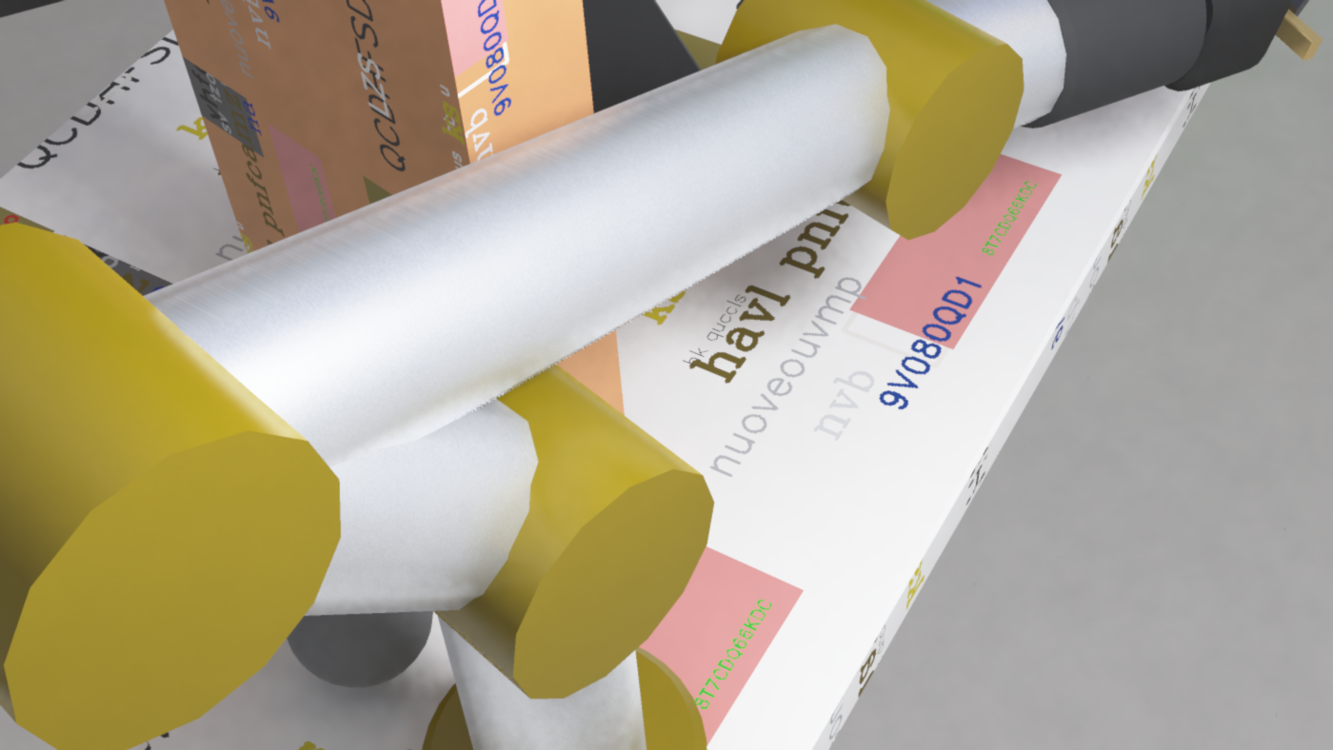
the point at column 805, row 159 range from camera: 0.552 m.
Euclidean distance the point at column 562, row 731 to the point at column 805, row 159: 0.196 m.
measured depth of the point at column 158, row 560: 0.336 m.
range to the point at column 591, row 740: 0.560 m.
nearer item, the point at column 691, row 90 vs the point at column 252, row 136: The point at column 691, row 90.
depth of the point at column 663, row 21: 0.919 m.
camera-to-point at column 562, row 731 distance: 0.550 m.
